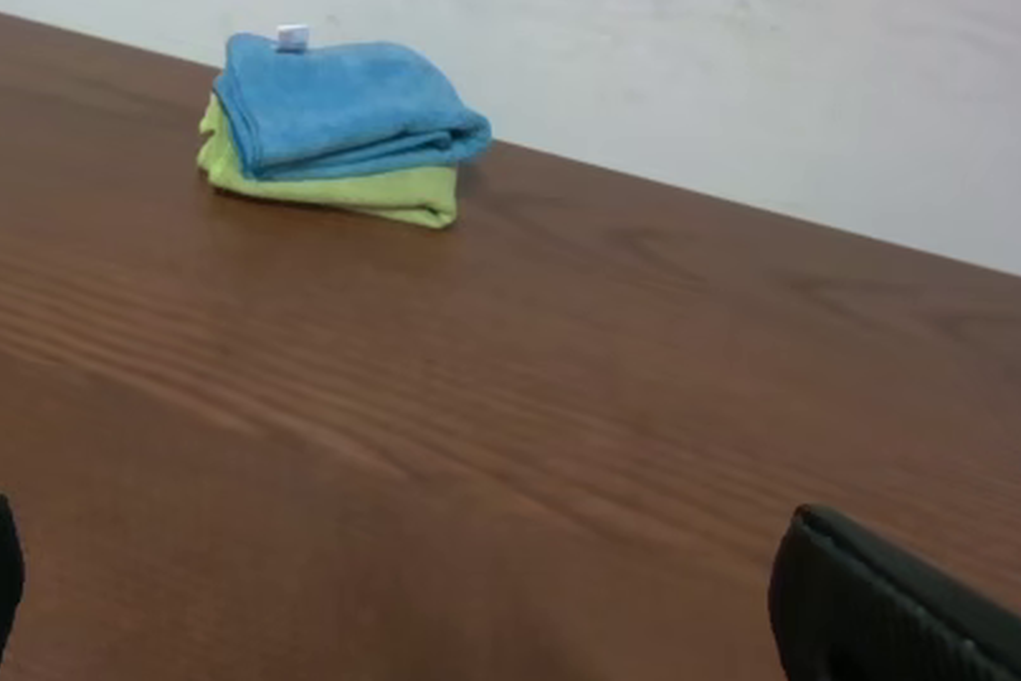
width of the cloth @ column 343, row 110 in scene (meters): 0.144
